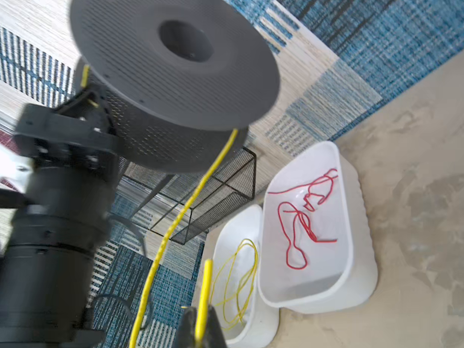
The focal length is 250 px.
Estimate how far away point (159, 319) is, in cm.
72.8
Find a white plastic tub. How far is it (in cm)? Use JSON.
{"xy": [334, 260], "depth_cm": 37.3}
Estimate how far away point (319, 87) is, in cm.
47.8
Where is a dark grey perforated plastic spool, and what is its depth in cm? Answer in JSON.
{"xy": [150, 59], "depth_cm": 20.8}
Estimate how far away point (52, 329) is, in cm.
13.8
